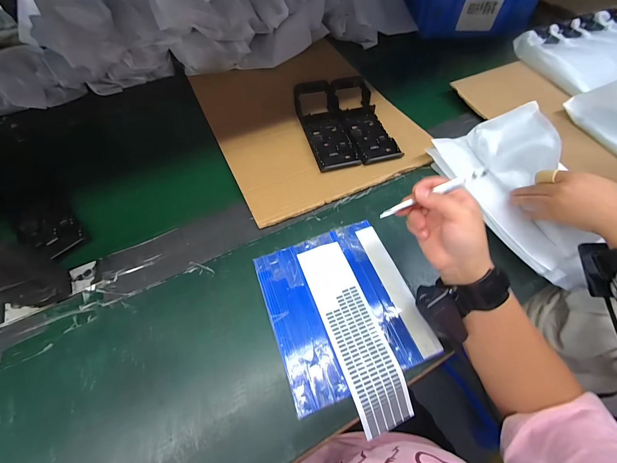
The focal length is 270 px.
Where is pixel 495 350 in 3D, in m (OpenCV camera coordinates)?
(0.207, 0.131, 0.293)

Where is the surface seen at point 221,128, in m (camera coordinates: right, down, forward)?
(-0.237, -0.283, 0.726)

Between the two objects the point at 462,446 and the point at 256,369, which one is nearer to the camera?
the point at 256,369

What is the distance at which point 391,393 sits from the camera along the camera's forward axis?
31.2 cm

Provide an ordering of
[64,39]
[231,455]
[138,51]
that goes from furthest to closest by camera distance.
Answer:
1. [138,51]
2. [64,39]
3. [231,455]

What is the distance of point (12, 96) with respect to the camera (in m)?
0.531

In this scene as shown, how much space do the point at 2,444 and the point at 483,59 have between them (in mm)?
1204

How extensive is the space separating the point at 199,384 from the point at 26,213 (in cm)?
40.2

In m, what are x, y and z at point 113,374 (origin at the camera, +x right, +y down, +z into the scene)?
(-0.232, 0.170, 0.317)

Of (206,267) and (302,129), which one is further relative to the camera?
(302,129)

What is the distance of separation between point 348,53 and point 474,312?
842 millimetres

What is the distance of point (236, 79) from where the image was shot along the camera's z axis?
0.672 m

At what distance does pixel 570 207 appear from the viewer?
344mm

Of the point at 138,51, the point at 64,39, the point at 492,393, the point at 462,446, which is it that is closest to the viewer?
the point at 492,393

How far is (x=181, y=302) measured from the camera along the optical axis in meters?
0.361

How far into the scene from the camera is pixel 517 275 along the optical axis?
1.295 ft

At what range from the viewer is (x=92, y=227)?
0.425 meters

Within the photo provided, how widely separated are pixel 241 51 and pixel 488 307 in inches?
25.96

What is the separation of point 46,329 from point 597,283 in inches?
27.86

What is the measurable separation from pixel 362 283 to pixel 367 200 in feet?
0.503

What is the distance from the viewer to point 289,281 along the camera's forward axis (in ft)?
1.226

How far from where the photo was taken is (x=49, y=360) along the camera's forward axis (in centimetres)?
32.6

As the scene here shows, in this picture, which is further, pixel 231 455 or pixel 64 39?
pixel 64 39
